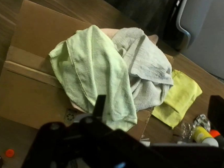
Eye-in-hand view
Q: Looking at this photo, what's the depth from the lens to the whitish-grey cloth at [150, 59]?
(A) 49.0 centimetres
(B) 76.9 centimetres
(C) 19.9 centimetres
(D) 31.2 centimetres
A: (A)
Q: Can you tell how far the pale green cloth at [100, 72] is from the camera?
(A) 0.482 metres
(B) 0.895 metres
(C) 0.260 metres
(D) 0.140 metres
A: (A)
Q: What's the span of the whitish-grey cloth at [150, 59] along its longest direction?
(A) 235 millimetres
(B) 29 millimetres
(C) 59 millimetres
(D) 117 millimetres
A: (A)
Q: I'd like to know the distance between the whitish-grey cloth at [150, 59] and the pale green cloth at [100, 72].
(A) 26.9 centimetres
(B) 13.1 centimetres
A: (B)
